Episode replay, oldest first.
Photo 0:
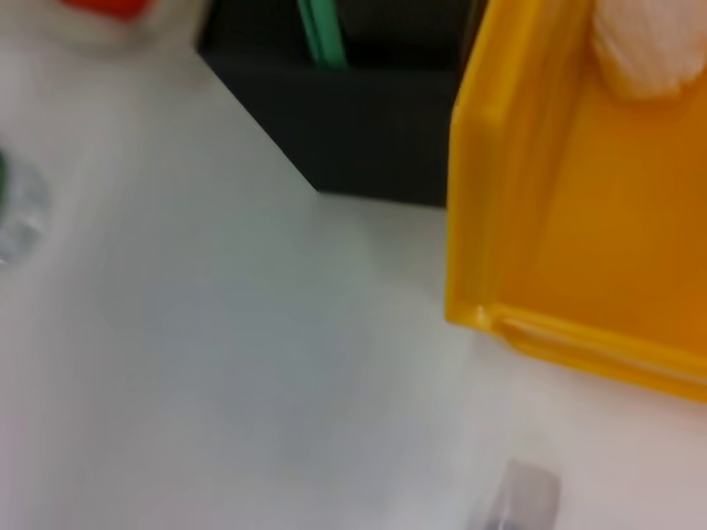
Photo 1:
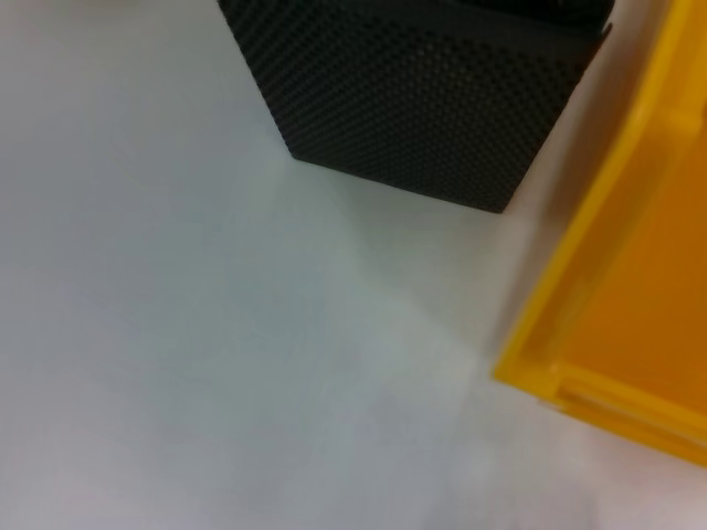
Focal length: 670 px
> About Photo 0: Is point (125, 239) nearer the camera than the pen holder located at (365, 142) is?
no
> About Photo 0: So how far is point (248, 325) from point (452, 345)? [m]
0.081 m
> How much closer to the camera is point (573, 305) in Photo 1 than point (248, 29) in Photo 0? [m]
0.058 m
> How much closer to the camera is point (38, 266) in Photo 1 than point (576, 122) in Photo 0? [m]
0.035 m
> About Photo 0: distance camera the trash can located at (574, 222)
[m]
0.241 m
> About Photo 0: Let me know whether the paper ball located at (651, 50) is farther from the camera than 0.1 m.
yes
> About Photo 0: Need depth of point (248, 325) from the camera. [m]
0.264 m
